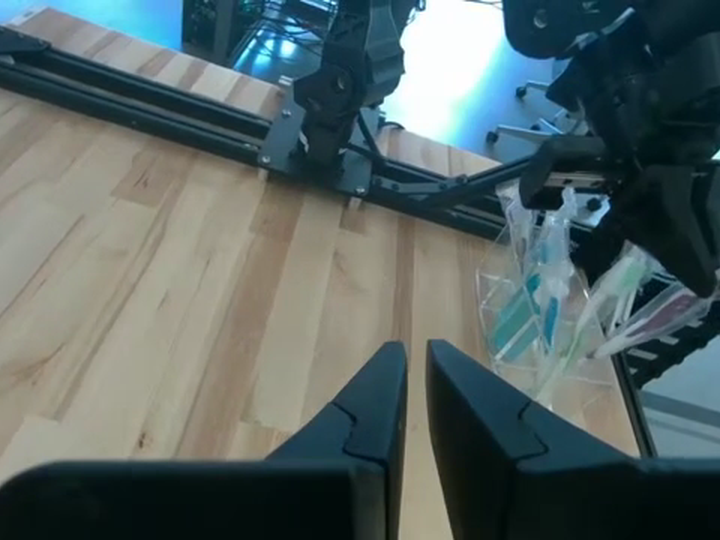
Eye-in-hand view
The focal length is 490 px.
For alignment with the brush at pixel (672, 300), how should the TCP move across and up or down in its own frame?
Go 18.4 cm right and 6.8 cm down.

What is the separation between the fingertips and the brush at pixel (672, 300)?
That's about 27.6 cm.

